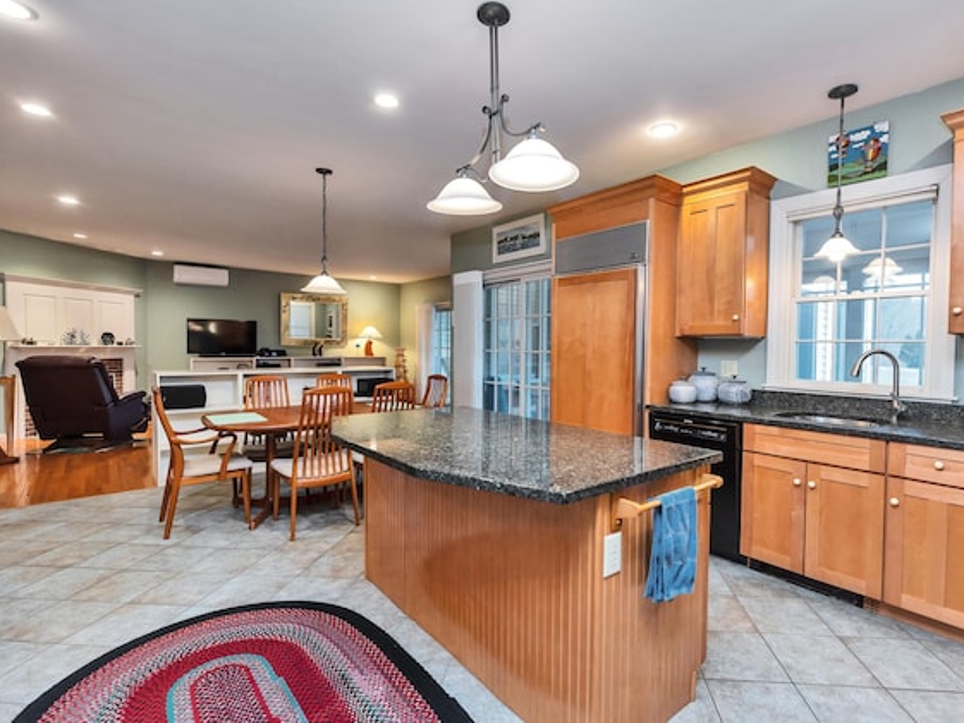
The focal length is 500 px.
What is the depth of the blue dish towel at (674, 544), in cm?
147.6
